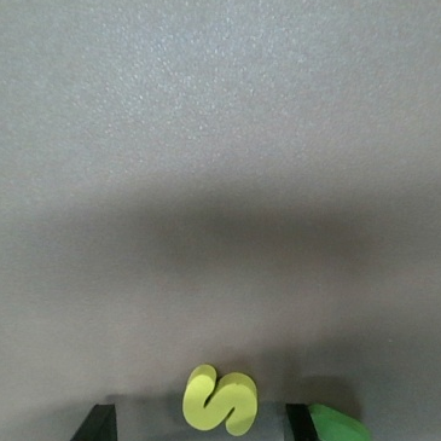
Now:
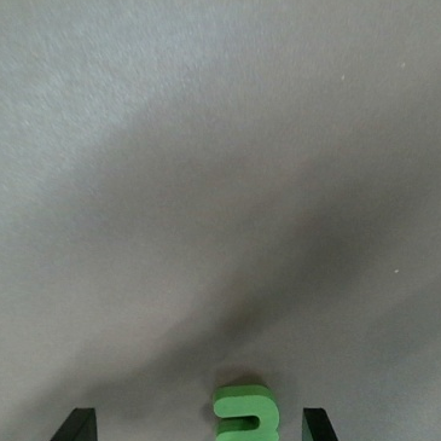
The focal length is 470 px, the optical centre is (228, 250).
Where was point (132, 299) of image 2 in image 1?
[278, 273]
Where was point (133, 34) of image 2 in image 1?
[424, 1]
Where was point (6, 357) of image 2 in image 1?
[119, 274]
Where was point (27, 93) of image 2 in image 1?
[284, 13]
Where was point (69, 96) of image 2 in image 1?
[326, 35]
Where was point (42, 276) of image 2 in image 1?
[200, 208]
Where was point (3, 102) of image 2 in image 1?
[255, 10]
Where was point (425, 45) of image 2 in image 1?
out of view
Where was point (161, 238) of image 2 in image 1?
[340, 224]
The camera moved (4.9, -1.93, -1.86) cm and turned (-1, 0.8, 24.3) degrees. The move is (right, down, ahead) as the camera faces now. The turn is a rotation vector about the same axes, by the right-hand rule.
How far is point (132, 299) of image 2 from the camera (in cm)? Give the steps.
In image 1: (278, 273)
Lens distortion: small
Corrected for the turn = (278, 273) rotated by (1, -0.8, -24.3) degrees = (275, 244)
Disparity in x = 275 - 132 = 143 px
Pixels from centre = 275 - 228 = 47 px
Depth = (focal length * move right - pixels from centre * move ahead) / disparity = (470 * 4.9 - 47 * (-1.86)) / 143 = (2303 - (-87.42)) / 143 = 2390.42 / 143 = 16.7 cm
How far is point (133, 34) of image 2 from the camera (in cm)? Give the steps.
In image 1: (424, 1)
Lens distortion: small
Corrected for the turn = (424, 1) rotated by (1, -0.8, -24.3) degrees = (297, -66)
Disparity in x = 297 - 133 = 164 px
Pixels from centre = 297 - 228 = 69 px
Depth = (focal length * move right - pixels from centre * move ahead) / disparity = (470 * 4.9 - 69 * (-1.86)) / 164 = (2303 - (-128.34)) / 164 = 2431.34 / 164 = 14.8 cm
